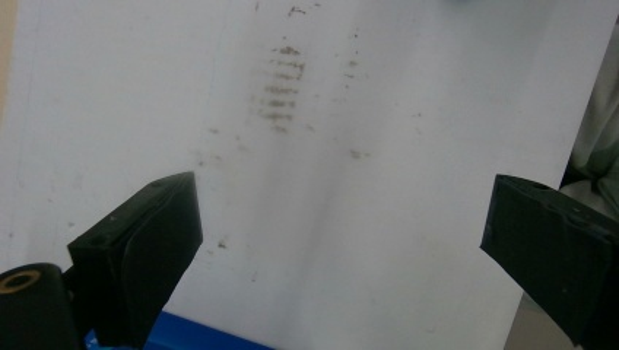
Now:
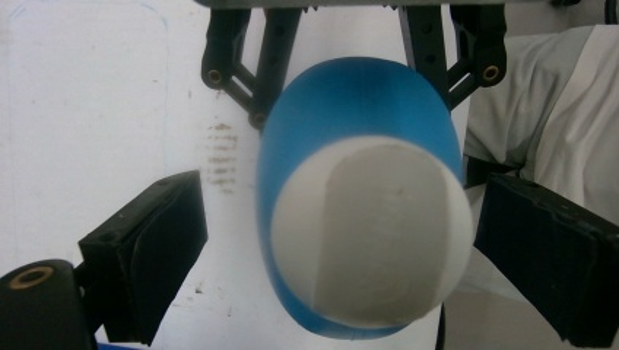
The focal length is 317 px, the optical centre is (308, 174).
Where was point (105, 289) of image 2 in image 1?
on the gripper
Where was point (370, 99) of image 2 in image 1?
moved
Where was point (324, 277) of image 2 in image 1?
moved
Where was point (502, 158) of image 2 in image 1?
[583, 163]
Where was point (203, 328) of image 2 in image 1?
[219, 291]
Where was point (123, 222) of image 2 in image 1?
on the gripper
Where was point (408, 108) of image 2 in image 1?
moved
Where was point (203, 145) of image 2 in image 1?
[262, 69]
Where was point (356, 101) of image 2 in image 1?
moved
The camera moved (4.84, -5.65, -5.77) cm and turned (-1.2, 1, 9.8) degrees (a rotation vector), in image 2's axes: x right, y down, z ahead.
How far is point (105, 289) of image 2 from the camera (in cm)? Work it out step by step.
Same point in image 1: it moves with the camera, so can't triangulate
Depth ≈ 7.3 cm
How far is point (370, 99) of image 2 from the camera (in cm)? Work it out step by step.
Same point in image 1: it moved, so can't triangulate
Depth ≈ 5.3 cm
